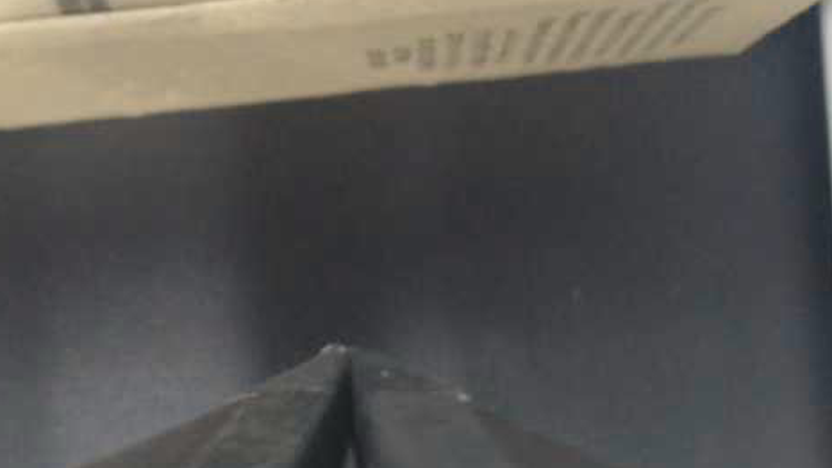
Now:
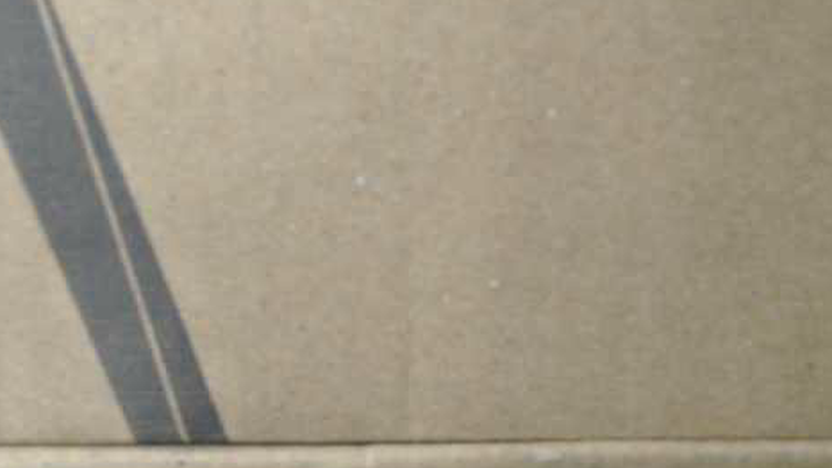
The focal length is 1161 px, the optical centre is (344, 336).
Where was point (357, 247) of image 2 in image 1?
out of view
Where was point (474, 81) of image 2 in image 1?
out of view
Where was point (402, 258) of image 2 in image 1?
out of view
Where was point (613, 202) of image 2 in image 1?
out of view
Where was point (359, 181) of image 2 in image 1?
out of view
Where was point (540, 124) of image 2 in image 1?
out of view
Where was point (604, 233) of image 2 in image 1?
out of view
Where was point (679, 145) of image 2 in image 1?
out of view
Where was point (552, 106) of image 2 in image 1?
out of view
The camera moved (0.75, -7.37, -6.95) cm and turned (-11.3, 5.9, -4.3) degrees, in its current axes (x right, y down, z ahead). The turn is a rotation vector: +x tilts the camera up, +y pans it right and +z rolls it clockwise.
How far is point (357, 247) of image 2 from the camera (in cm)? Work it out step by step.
Same point in image 1: out of view, so can't triangulate
Depth ~ 9.3 cm
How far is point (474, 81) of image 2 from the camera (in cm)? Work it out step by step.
Same point in image 1: out of view, so can't triangulate
Depth ~ 8.5 cm
